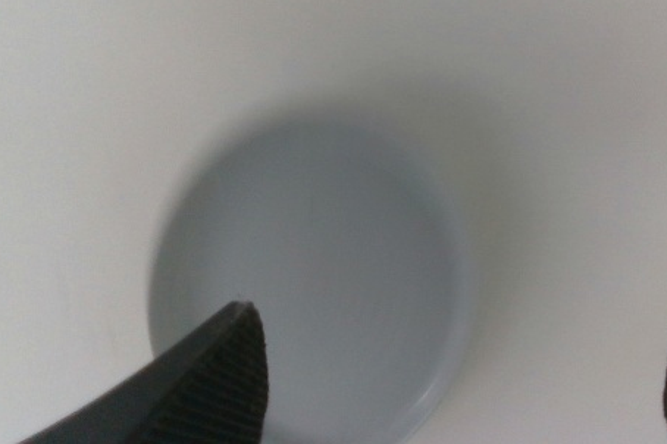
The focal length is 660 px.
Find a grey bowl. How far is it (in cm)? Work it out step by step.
Pixel: (315, 230)
Edge pixels: (197, 181), (445, 386)
Span in the image = sqrt((445 - 197)^2 + (386 - 181)^2) = 322 px
True span ≈ 20.5 cm
Distance = focal length * true span / span in the image = 660 * 20.5 / 322 = 42.0 cm
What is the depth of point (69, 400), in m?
0.43
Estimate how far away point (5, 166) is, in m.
0.47
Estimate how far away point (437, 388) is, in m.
0.37
